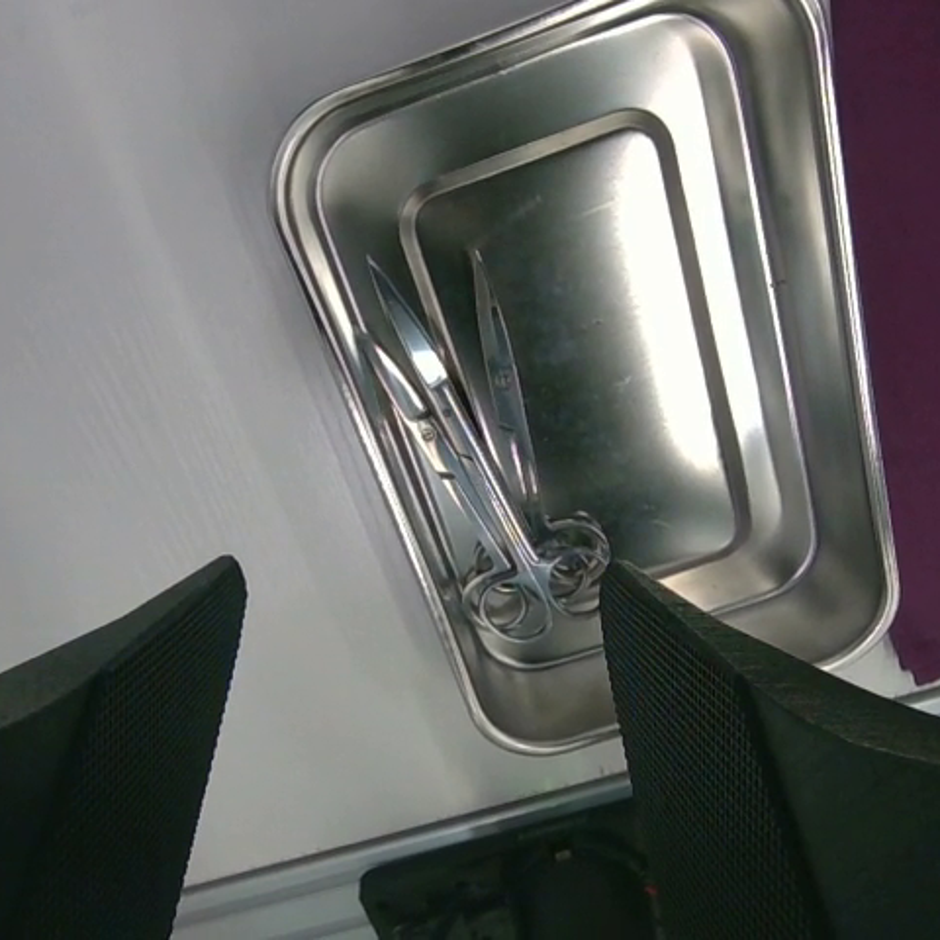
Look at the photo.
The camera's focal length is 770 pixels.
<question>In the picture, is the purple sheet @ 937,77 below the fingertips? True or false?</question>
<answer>false</answer>
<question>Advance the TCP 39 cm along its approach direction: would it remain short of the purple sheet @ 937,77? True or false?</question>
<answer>false</answer>
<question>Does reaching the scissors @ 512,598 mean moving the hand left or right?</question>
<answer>right</answer>
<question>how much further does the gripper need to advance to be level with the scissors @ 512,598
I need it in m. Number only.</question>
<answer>0.083</answer>
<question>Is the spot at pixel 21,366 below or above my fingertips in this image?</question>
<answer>above</answer>
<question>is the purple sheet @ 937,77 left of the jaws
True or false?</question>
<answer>false</answer>
